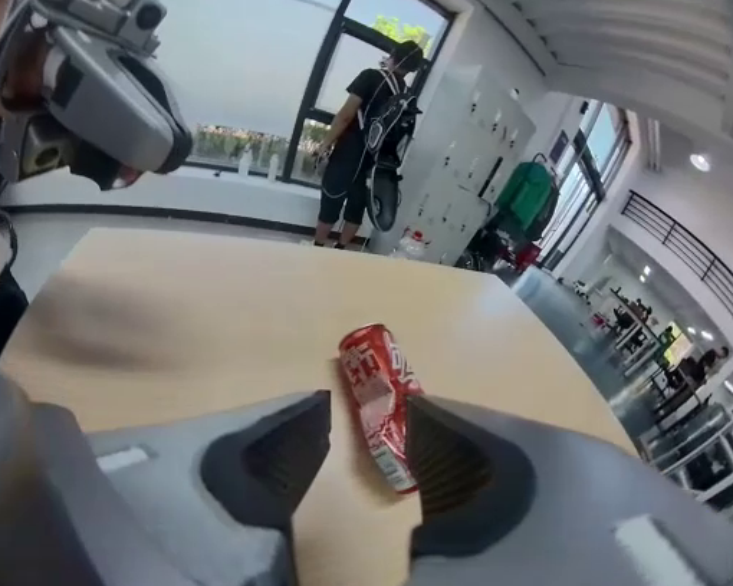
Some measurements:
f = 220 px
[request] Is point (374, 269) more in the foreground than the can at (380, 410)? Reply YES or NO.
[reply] NO.
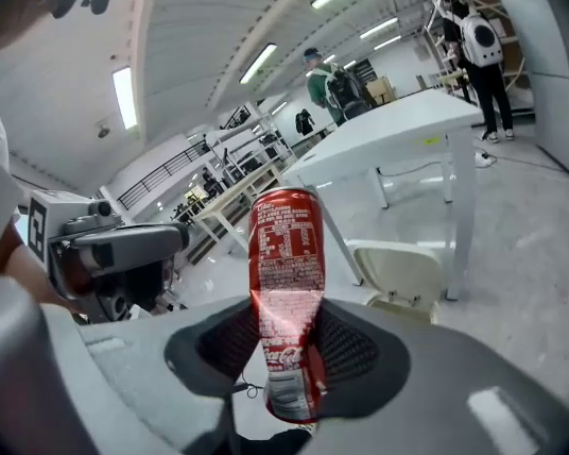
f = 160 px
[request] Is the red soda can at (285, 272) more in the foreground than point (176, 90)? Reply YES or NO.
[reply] YES.
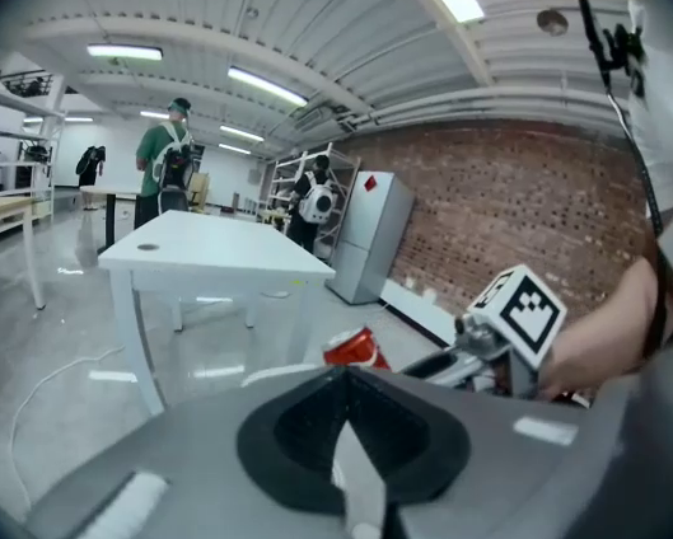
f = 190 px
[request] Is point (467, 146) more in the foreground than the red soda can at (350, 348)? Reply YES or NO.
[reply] NO.
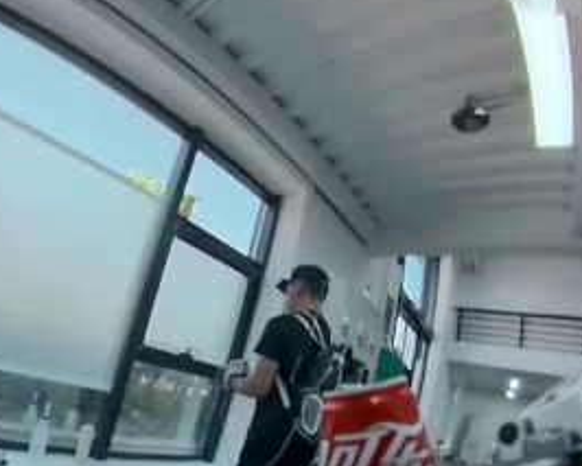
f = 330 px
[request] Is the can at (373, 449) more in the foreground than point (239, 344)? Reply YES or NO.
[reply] YES.
